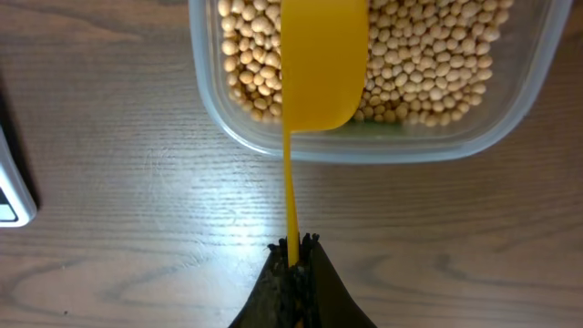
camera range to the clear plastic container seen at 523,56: 136 millimeters.
